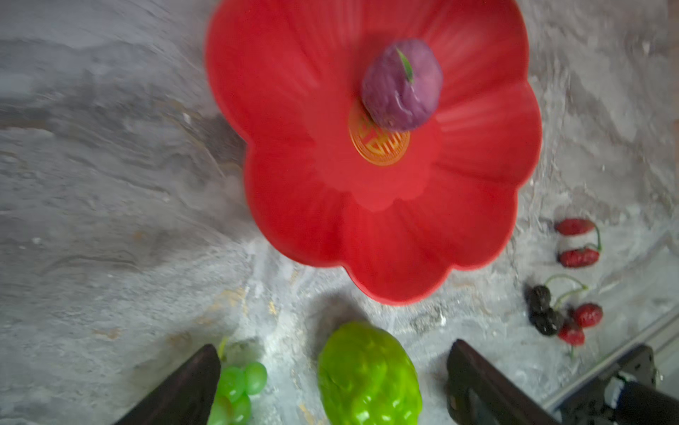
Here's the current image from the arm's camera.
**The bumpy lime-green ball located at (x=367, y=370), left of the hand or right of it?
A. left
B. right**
B.

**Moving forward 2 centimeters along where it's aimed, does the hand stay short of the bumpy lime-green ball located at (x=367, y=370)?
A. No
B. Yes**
B.

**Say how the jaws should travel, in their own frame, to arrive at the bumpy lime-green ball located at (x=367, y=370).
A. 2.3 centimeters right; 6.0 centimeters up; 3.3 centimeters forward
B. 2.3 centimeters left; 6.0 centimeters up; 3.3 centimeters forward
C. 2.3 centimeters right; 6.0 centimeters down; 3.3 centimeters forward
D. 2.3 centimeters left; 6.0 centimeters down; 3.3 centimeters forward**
C.

